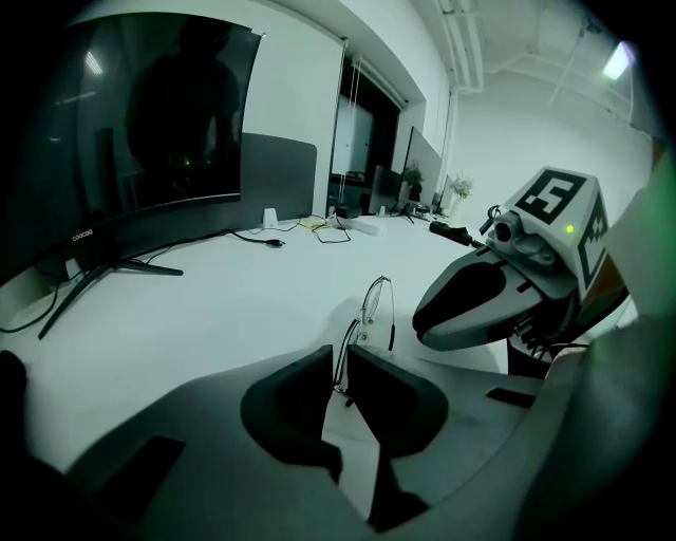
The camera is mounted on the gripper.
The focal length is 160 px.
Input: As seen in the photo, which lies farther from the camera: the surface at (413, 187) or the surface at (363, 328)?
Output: Farther: the surface at (413, 187)
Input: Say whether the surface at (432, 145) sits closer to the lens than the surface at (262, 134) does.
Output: no
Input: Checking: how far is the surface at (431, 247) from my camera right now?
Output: Maybe 19.7 inches.
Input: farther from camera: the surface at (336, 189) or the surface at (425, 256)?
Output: Looks like the surface at (336, 189).
